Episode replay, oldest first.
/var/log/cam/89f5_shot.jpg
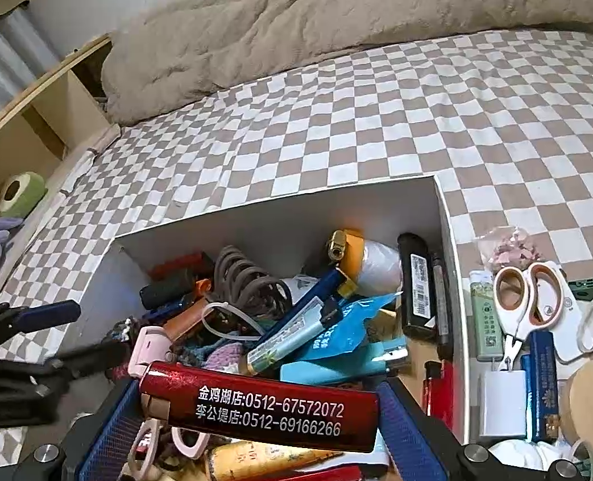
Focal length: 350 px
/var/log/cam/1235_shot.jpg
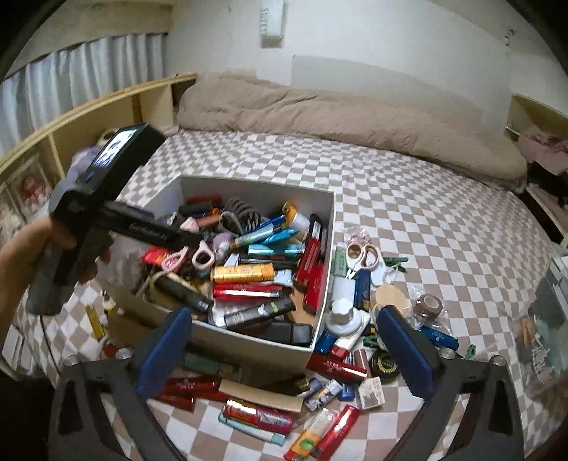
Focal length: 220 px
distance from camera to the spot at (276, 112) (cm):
88.1
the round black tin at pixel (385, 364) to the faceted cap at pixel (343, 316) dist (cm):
9.2
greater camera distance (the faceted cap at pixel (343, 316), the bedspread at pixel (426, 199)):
bedspread
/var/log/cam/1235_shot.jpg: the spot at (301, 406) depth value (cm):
19.1
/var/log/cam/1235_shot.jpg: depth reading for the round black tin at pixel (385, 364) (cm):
23.5
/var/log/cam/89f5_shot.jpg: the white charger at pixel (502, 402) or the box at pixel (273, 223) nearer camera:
white charger
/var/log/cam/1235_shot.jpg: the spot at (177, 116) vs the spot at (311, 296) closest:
spot at (311, 296)
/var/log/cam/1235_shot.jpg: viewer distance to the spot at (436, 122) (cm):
72.5
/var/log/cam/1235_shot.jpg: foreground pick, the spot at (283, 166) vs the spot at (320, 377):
spot at (320, 377)
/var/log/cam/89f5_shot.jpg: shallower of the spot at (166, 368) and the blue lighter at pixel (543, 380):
spot at (166, 368)
